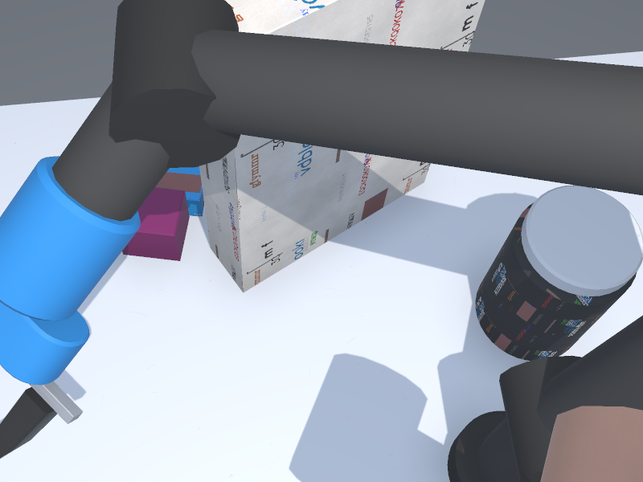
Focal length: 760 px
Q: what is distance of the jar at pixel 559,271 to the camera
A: 19.9 inches
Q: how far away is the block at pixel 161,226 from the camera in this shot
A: 23.9 inches
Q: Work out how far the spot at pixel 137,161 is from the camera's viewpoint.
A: 13.4 inches
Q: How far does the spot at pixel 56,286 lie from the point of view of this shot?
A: 14.1 inches
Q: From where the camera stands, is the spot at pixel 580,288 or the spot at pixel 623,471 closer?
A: the spot at pixel 623,471
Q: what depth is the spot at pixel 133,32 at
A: 12.9 inches
